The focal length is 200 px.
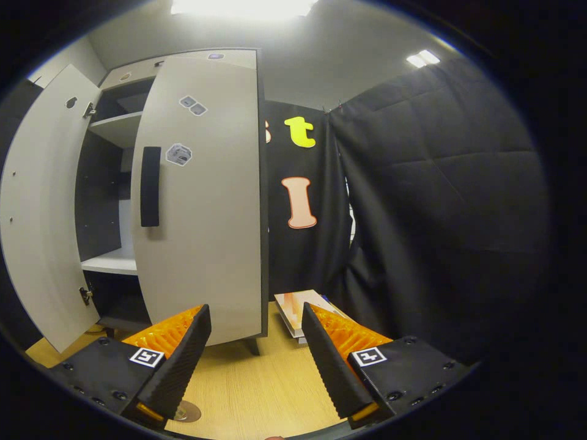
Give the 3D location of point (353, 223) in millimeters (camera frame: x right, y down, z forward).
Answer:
(366, 26, 1151)

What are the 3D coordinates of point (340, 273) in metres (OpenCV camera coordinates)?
(0.292, 0.359, 1.116)

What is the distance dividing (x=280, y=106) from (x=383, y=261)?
3.868 feet

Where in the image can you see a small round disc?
(184,412)

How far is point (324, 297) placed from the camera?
0.77m

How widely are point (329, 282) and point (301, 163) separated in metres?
0.78

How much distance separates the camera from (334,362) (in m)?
0.07

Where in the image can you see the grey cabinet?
(108,264)

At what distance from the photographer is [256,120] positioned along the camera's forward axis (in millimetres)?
371

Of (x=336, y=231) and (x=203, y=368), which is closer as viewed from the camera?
(x=203, y=368)

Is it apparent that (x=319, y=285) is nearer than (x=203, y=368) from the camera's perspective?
No

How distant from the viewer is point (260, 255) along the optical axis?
39.8 cm

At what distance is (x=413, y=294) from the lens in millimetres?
681

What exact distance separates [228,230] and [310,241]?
28.85 inches

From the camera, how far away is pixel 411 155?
0.68 meters

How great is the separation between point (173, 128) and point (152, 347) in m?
0.37

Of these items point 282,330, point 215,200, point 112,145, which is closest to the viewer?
point 215,200

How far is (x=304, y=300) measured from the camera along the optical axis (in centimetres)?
68.1

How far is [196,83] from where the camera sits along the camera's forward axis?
278 millimetres
